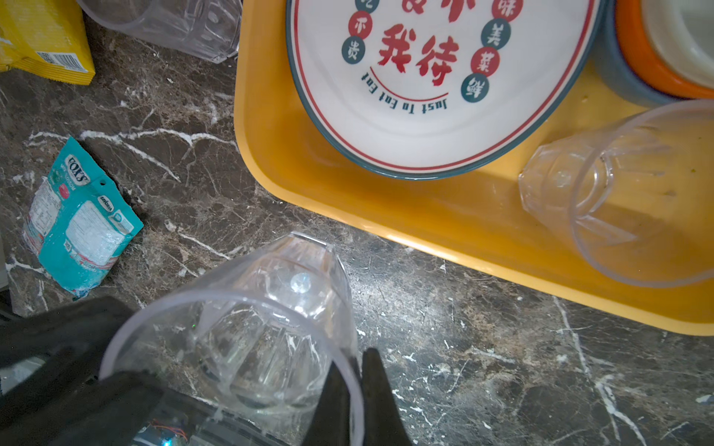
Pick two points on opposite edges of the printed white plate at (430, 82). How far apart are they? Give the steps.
Actual span ~ 17.9 cm
Opposite edges: (297, 89), (568, 89)
Span in pixels = 568 - 297 = 271 px
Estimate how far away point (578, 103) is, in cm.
19.0
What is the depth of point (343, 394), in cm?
7.1
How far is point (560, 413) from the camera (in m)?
0.247
